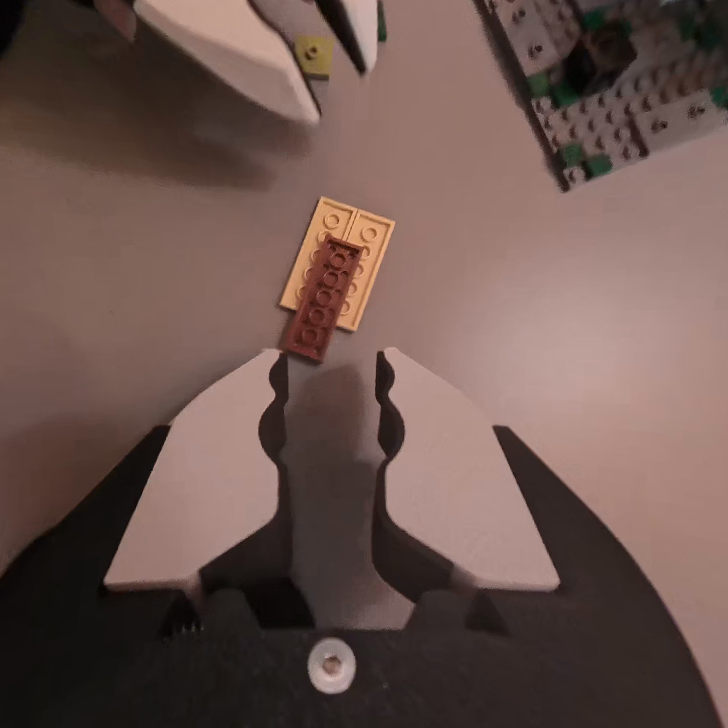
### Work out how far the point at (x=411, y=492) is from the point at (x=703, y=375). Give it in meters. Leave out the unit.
0.161

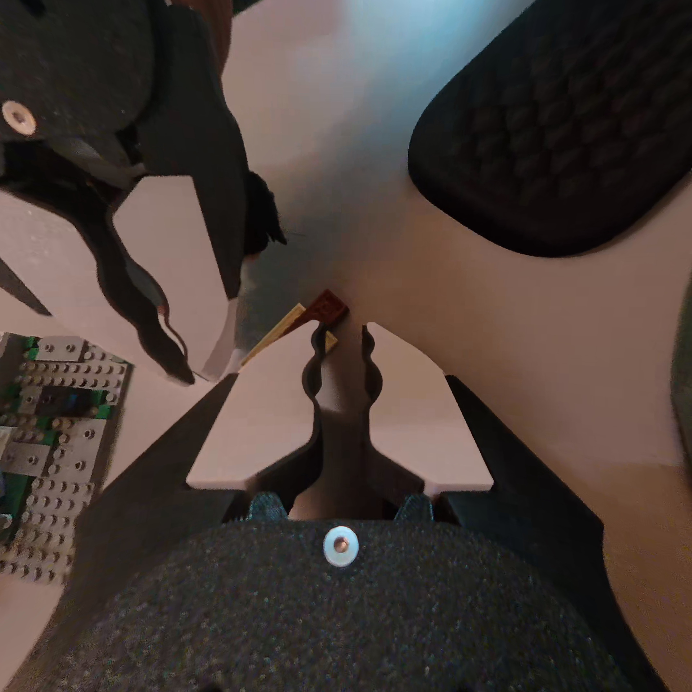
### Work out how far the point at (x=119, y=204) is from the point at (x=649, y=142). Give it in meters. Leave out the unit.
0.217

